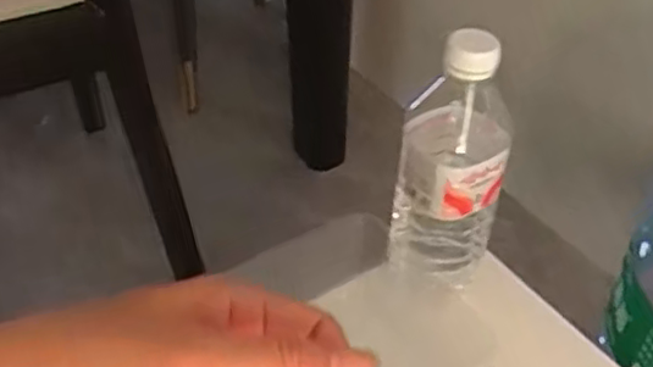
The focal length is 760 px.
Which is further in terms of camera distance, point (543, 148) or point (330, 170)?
point (330, 170)

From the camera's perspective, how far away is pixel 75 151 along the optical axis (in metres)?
1.250

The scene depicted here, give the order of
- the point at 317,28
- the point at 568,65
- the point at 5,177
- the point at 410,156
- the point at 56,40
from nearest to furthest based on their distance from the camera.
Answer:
1. the point at 410,156
2. the point at 56,40
3. the point at 568,65
4. the point at 317,28
5. the point at 5,177

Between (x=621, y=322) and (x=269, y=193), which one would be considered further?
(x=269, y=193)

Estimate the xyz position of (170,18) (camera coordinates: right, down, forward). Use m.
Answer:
(-0.248, -0.262, 1.209)

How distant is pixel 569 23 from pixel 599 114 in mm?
119

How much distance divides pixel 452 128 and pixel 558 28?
0.491m

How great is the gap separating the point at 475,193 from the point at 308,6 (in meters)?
0.698

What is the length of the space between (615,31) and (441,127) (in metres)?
0.467

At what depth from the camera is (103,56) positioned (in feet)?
2.109

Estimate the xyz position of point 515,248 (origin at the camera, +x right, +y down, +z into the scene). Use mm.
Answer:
(259, 89, 1036)

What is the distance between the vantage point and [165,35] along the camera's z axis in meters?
1.195

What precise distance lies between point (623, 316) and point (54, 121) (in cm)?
87.3

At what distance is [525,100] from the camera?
40.10 inches

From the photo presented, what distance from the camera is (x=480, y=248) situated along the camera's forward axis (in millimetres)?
555

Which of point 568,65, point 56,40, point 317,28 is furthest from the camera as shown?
point 317,28

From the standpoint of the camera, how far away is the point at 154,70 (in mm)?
1195

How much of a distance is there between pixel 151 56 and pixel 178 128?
0.507 feet

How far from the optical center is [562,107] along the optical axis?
0.986 m

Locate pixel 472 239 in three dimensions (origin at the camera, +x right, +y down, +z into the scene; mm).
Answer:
(105, 40, 542)

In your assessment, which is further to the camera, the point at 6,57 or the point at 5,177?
the point at 5,177

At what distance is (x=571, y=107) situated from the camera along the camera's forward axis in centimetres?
97.7

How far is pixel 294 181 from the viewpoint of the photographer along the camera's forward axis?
1.178m
